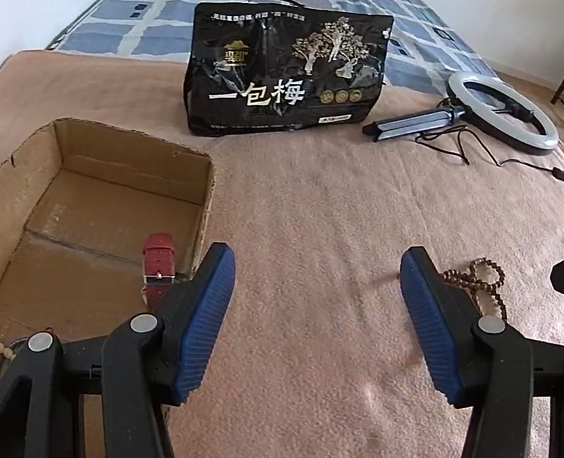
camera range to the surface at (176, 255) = 29.6 centimeters.
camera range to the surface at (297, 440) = 22.7 centimeters.
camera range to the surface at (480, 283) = 32.8 centimeters.
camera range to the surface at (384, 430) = 23.6 centimeters.
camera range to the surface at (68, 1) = 52.0 centimeters.
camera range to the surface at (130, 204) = 31.4 centimeters.
